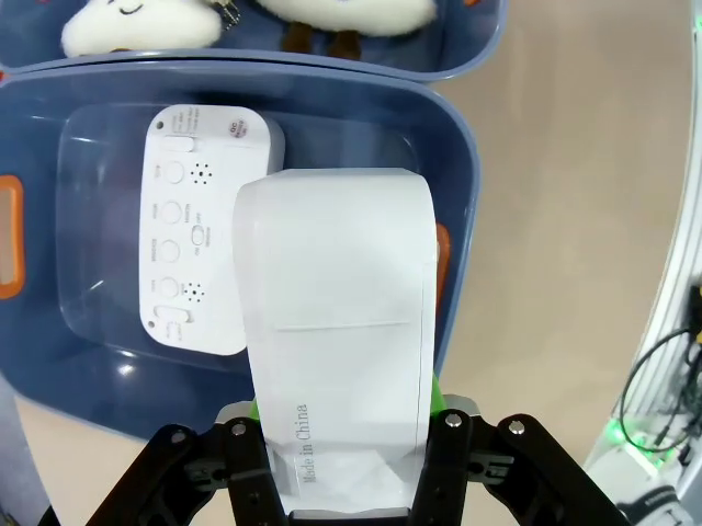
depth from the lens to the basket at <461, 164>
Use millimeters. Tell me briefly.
The depth of the basket at <461, 164> is 167 millimeters.

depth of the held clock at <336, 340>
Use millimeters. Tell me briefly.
The depth of the held clock at <336, 340> is 91 millimeters.

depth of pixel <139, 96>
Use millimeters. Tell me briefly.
The depth of pixel <139, 96> is 210 millimeters.

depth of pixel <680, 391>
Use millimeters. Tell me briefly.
The depth of pixel <680, 391> is 476 millimeters.

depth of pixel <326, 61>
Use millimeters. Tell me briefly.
The depth of pixel <326, 61> is 145 millimeters.

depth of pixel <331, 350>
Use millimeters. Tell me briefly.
The depth of pixel <331, 350> is 91 millimeters.

